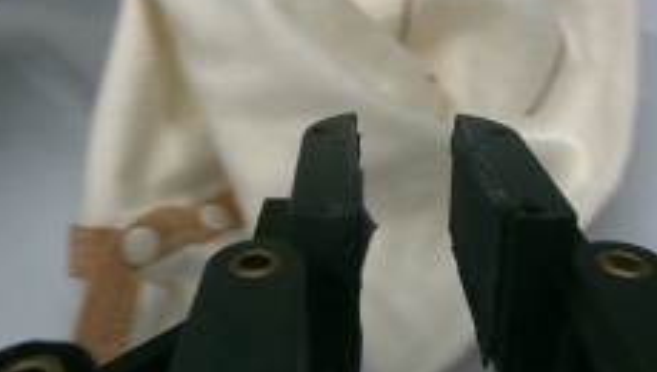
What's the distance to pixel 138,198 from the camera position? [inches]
It's about 5.9 in away.
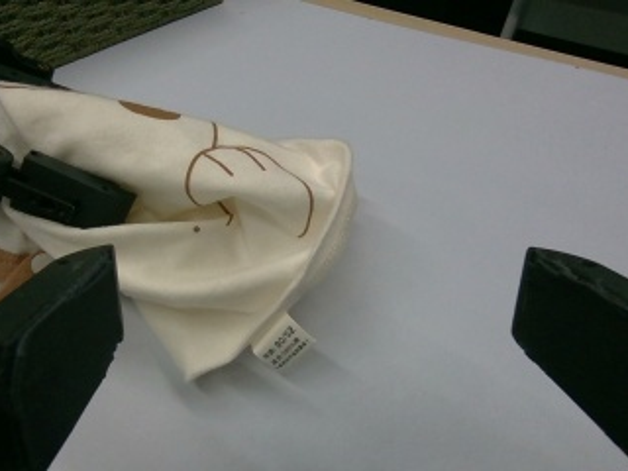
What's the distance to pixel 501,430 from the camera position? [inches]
It's about 6.5 in away.
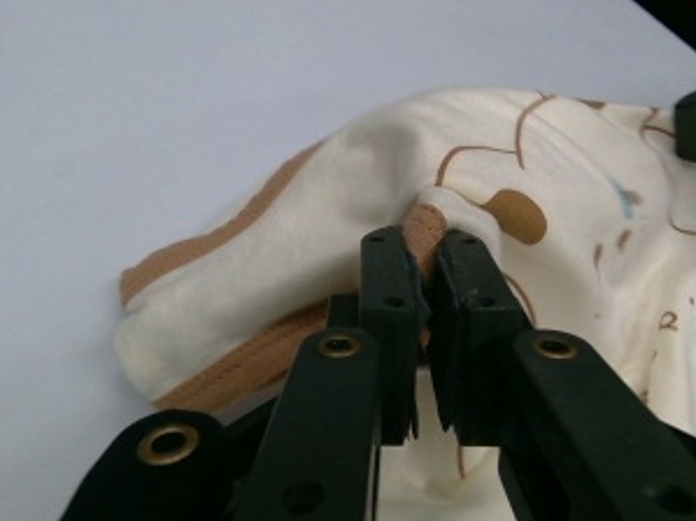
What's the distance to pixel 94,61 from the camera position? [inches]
It's about 8.3 in away.
